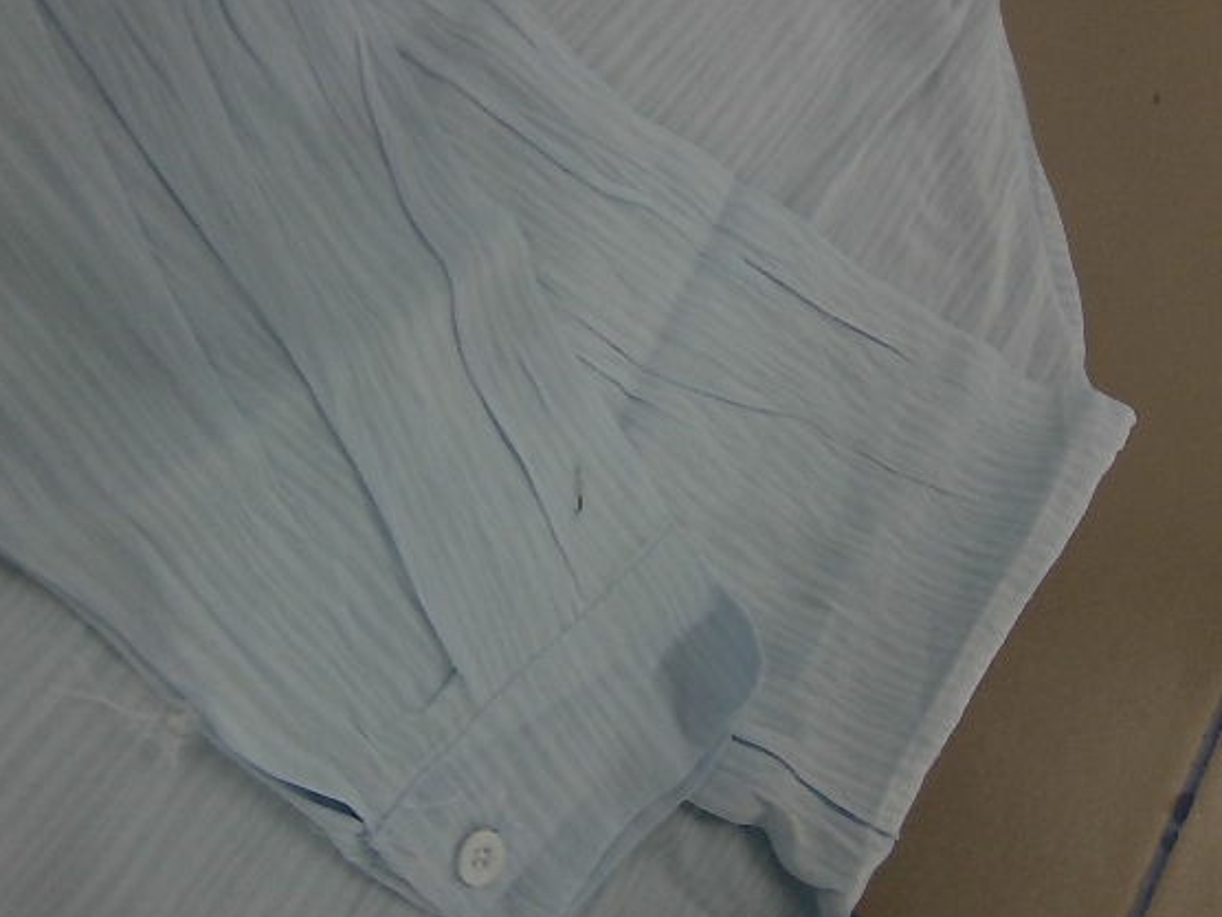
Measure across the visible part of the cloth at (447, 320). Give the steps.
Physical size ≈ 17.3 cm
Edges: (183, 692), (610, 92)
Size in pixels = √((610 - 183)² + (692 - 92)²) = 736 px
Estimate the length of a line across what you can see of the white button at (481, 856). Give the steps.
Physical size ≈ 1.3 cm
Edges: (481, 830), (481, 885)
Size in pixels = 885 - 830 = 55 px
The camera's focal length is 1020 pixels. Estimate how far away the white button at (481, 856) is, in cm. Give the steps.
Depth = focal length · physical size / size in pixels = 1020 · 1.3 / 55 = 24.1 cm
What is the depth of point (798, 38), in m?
0.291
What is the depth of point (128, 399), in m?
0.199
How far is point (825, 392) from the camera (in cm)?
29.9
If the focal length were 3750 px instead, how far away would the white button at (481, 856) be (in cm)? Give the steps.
Depth = focal length · physical size / size in pixels = 3750 · 1.3 / 55 = 88.6 cm
